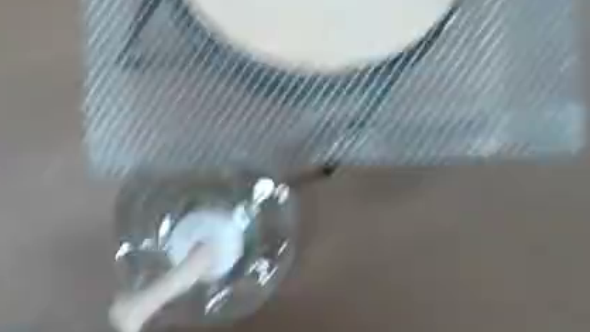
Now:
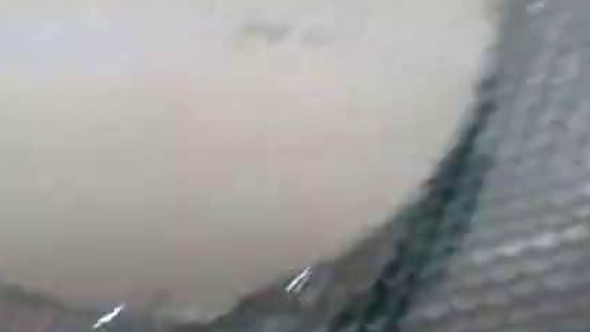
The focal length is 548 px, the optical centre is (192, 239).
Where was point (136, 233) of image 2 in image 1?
[296, 14]
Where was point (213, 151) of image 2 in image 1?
out of view
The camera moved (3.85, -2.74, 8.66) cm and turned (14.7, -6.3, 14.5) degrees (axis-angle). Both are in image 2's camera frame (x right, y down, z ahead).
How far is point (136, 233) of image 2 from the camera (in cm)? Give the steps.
In image 1: (296, 14)
Lens distortion: small
With the camera's turn undone = (296, 14) rotated by (-14.7, 6.3, -14.5) degrees = (309, 137)
Shift in x = 309 - 136 = 173 px
Pixels from centre = 309 - 192 = 117 px
Depth = (focal length * move right - pixels from centre * move ahead) / shift = (548 * 3.85 - 117 * 8.66) / 173 = (2109.8 - 1013.22) / 173 = 1096.58 / 173 = 6.3 cm
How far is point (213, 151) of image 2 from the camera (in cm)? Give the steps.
In image 1: out of view, so can't triangulate
Depth: about 6.3 cm
